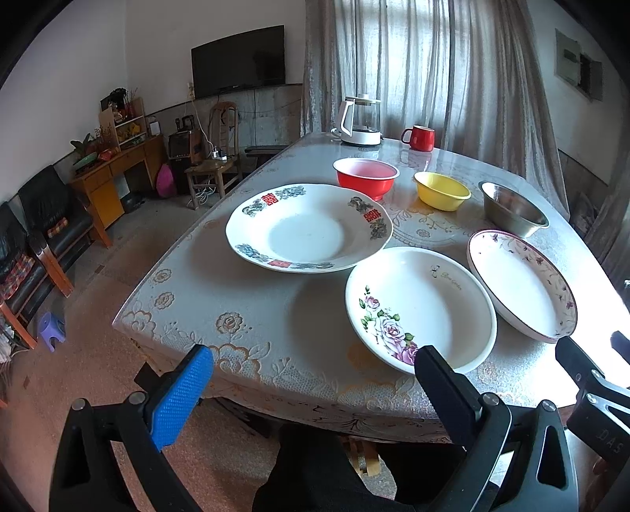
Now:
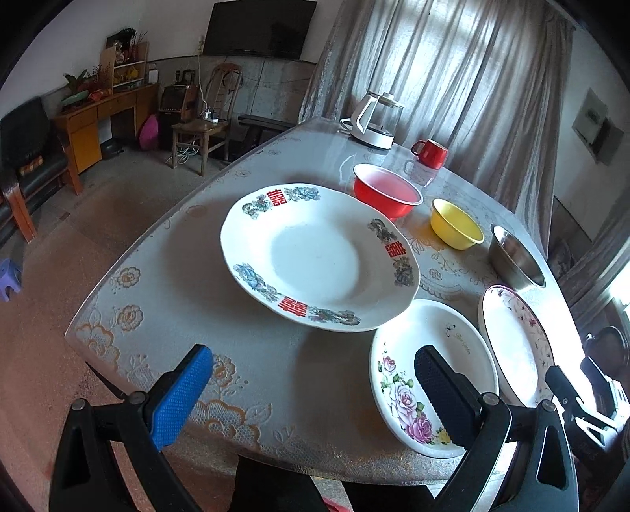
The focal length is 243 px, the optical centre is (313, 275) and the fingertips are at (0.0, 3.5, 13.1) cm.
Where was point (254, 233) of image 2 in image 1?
[255, 227]
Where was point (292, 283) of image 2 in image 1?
[286, 255]
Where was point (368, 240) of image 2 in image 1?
[350, 215]
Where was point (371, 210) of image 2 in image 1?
[352, 192]
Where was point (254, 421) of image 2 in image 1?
[256, 356]
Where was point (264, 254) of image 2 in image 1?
[264, 239]
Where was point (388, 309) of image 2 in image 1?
[363, 256]
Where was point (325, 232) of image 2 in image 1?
[314, 217]
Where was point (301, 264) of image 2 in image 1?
[293, 242]
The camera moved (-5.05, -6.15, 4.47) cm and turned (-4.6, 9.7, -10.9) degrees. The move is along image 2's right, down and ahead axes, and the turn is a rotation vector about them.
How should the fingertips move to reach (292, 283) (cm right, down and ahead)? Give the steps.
In image 1: (286, 255)
Lens distortion: small
Corrected for the turn = (286, 255) rotated by (4.6, -9.7, 10.9) degrees = (249, 225)
Shift in y = 225 - 283 = -58 px
Pixels from centre = 225 - 275 = -50 px
Depth = (focal length * move down - pixels from centre * move ahead) / shift = (243 * (-6.15) - (-50) * 4.47) / (-58) = (-1494.45 - (-223.5)) / (-58) = -1270.95 / (-58) = 21.9 cm
Right of the camera = (x - centre x) * depth / focal length = (292 - 313) * 21.9 / 243 = -1.9 cm
Down from the camera = (y - centre y) * depth / focal length = (283 - 275) * 21.9 / 243 = 0.7 cm
From the fingertips = (right, down, depth) - fingertips = (-1.9, 0.7, 21.9) - (0.0, 3.5, 13.1) = (-1.9, -2.8, 8.8) cm
Between the fingers? no
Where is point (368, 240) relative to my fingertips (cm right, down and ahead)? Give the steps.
In image 1: (350, 215)
Lens distortion: small
Corrected for the turn = (350, 215) rotated by (4.6, -9.7, 10.9) degrees = (322, 199)
Shift in x = 322 - 368 = -46 px
Pixels from centre = 322 - 313 = 9 px
Depth = (focal length * move right - pixels from centre * move ahead) / shift = (243 * (-5.05) - 9 * 4.47) / (-46) = (-1227.15 - 40.23) / (-46) = -1267.38 / (-46) = 27.6 cm
Right of the camera ~ 6.5 cm
Down from the camera ~ -4.1 cm
From the fingertips = (right, down, depth) - fingertips = (6.5, -4.1, 27.6) - (0.0, 3.5, 13.1) = (6.5, -7.6, 14.5) cm
Between the fingers? no
